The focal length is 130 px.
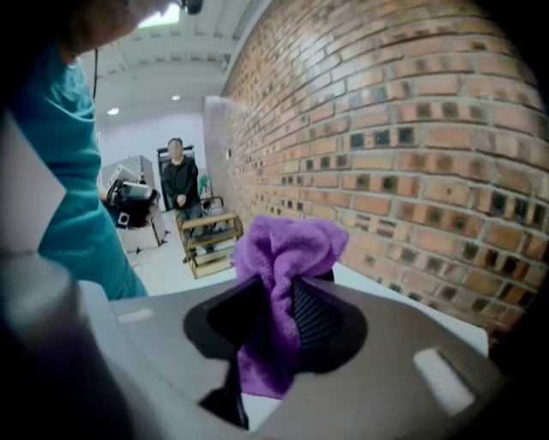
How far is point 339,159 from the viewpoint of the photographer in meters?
0.378

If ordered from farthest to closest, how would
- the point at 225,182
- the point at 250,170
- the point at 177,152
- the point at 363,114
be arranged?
the point at 225,182 > the point at 177,152 > the point at 250,170 > the point at 363,114

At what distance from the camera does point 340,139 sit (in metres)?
0.354

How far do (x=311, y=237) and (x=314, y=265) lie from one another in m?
0.024

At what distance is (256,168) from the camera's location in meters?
0.913

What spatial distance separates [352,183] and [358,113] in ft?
0.697

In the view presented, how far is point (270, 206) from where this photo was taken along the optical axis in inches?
33.56

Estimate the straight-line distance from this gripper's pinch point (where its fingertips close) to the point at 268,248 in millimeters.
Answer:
25

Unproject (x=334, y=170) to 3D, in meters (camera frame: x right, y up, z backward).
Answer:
(0.202, 0.155, -0.405)

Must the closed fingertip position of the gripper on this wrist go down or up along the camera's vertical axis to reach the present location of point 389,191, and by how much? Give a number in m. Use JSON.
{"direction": "up", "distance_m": 0.118}

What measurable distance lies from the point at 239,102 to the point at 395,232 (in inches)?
57.38

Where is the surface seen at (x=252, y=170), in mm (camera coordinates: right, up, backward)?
(-183, 361, -987)

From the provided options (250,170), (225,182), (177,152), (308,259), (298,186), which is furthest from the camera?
(225,182)

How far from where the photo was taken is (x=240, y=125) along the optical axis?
3.386 feet

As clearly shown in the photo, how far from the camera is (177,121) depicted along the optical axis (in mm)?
3437

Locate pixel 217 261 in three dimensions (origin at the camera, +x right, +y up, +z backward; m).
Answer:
(-0.751, -0.587, -1.537)

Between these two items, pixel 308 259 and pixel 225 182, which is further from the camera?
pixel 225 182

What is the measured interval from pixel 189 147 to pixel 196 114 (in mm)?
1306

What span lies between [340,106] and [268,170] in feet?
1.738

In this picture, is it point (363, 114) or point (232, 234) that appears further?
point (232, 234)

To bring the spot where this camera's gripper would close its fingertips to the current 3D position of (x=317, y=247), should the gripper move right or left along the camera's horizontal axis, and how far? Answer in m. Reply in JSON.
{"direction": "right", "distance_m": 0.043}

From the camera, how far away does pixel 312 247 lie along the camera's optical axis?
106 mm

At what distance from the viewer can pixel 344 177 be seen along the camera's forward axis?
38.0cm

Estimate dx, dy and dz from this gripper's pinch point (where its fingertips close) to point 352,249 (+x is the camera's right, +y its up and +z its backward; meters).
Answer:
(0.271, -0.063, -0.296)

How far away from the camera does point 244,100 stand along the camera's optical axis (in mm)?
868

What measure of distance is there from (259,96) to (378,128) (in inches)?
31.30

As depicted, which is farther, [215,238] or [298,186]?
[215,238]
